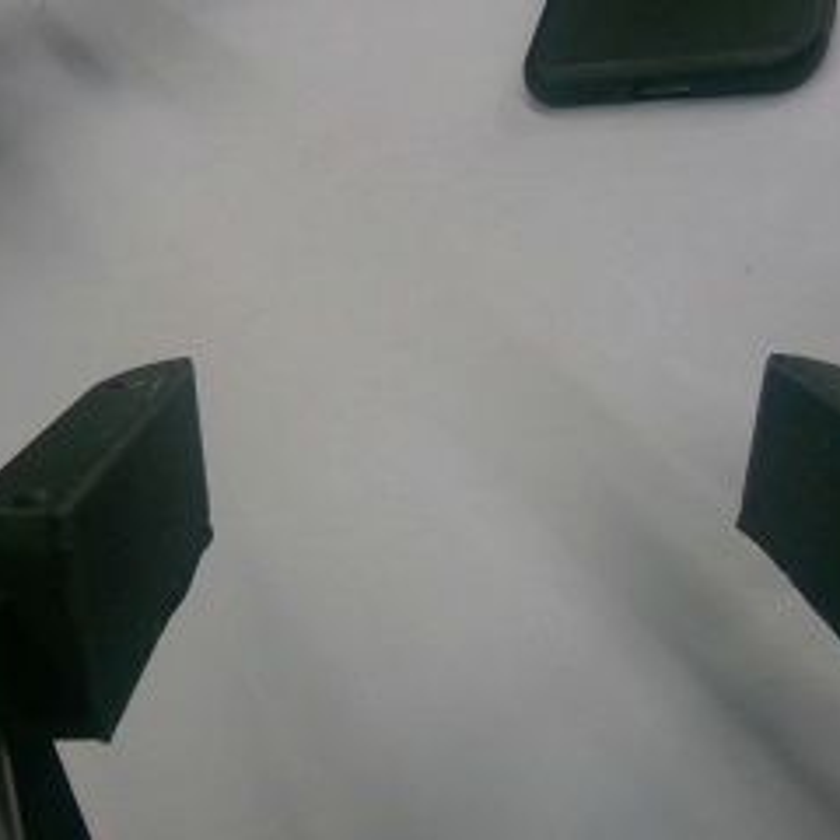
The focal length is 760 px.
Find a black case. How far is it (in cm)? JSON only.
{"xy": [680, 43], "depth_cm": 19.4}
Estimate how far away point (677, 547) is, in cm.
14.5
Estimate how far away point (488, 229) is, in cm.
20.2
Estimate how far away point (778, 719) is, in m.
0.125
